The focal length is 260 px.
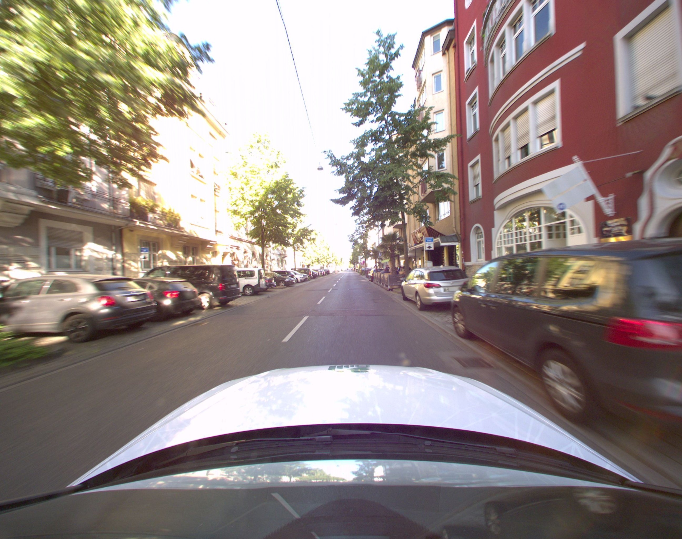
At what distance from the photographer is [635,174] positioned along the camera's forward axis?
6.37 metres

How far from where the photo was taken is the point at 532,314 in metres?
2.94

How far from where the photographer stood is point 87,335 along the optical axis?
6.07 meters

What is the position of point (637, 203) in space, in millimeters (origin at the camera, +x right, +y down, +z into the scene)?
(7202, -1565, 6299)

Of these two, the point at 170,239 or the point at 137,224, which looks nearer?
the point at 137,224

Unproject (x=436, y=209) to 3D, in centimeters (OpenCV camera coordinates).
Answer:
(747, -473, 2097)

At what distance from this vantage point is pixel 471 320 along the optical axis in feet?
15.2

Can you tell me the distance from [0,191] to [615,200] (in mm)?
18932

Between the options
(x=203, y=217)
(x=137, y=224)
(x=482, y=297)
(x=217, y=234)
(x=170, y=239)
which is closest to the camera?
(x=482, y=297)

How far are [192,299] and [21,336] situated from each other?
4304 millimetres

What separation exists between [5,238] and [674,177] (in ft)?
66.6

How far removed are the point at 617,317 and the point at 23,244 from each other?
1656 cm

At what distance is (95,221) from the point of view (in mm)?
12651

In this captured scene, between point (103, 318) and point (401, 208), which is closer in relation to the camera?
point (103, 318)

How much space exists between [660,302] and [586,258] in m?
0.65

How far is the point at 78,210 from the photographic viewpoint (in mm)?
10987

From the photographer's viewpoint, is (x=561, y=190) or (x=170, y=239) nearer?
(x=561, y=190)

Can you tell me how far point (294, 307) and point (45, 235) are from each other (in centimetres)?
1075

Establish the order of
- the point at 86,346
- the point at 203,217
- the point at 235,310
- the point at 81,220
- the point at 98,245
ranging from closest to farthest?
the point at 86,346 < the point at 235,310 < the point at 81,220 < the point at 98,245 < the point at 203,217

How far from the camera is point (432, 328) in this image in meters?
6.30

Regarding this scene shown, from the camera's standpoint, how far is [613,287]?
2090mm

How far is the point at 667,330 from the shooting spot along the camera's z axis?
1886 mm

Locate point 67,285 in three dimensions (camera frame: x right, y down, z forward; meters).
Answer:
(-6.83, 0.44, 6.26)
